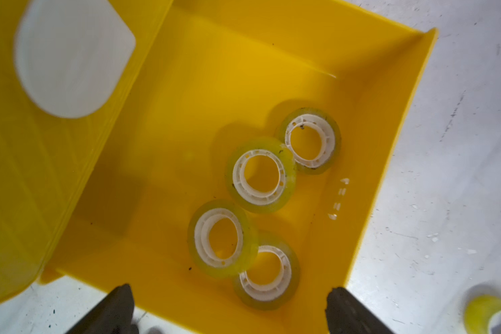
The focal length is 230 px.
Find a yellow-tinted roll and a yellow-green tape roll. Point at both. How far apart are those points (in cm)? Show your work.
Yellow-tinted roll: pixel (261, 296), depth ≈ 15.8 cm
Yellow-green tape roll: pixel (218, 210), depth ≈ 15.5 cm
Gap across the image ≈ 6.4 cm
Depth gap = 15.8 - 15.5 = 0.3 cm
Straight-line distance = √(gap across the image² + depth gap²) = √(6.4² + 0.3²) = 6.4 cm
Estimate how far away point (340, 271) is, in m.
0.112
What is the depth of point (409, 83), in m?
0.116
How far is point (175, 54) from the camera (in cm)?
18.0
